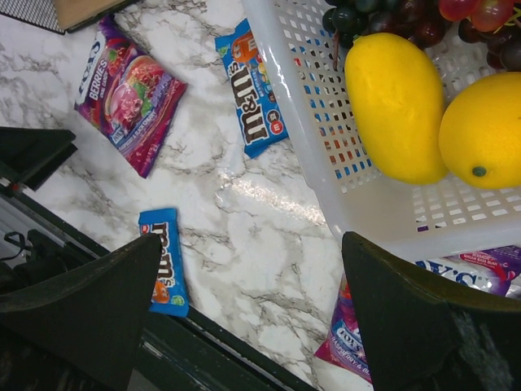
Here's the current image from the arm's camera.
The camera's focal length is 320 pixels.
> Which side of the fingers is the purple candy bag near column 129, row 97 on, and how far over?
5.9 inches to the left
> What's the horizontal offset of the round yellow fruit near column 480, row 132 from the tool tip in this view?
5.1 inches to the right
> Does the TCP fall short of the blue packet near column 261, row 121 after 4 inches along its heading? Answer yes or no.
Yes
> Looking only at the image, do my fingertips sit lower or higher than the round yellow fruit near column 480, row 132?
Lower
